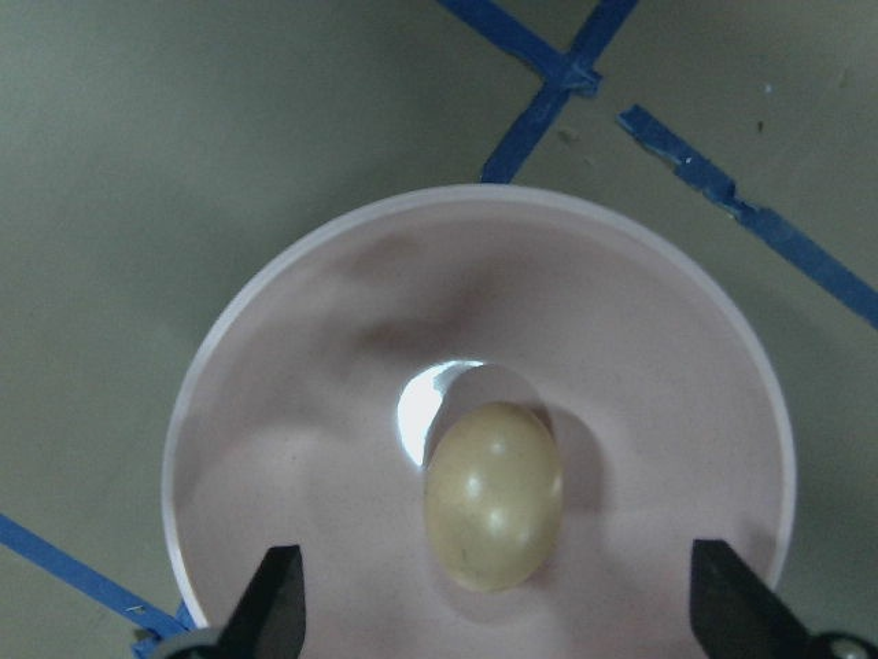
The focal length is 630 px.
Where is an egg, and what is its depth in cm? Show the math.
Position in the image: (491, 490)
Edge pixels: (493, 402), (493, 591)
Span in pixels = 591 - 402 = 189 px
Actual span ≈ 5.5 cm
Distance = focal length * actual span / span in pixels = 630 * 5.5 / 189 = 18.3 cm
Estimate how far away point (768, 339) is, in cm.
21.2
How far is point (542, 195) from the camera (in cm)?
13.7
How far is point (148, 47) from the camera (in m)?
0.195
